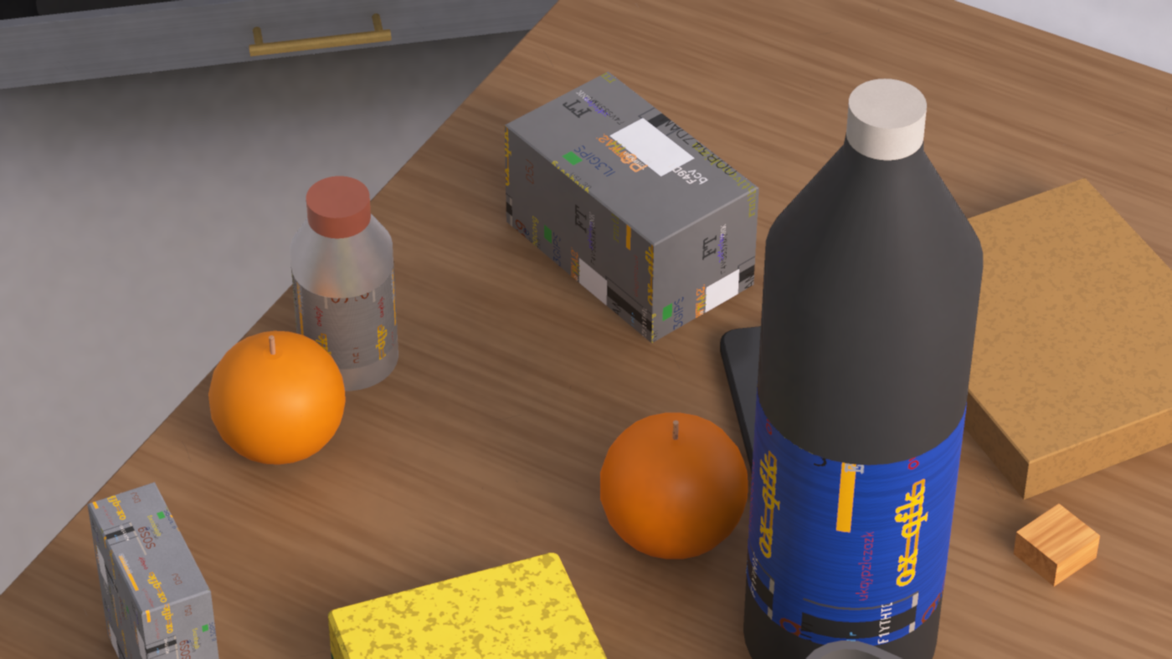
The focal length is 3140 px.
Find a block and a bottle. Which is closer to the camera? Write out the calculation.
Block: pixel (1056, 544), depth ≈ 144.4 cm
Bottle: pixel (861, 394), depth ≈ 125.9 cm
Compare the depths: 125.9 < 144.4
Closer to the camera: bottle
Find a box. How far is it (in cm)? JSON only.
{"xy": [150, 580], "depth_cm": 132.9}
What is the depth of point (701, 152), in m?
1.564
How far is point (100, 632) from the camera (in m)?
1.424
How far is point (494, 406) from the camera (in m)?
1.529
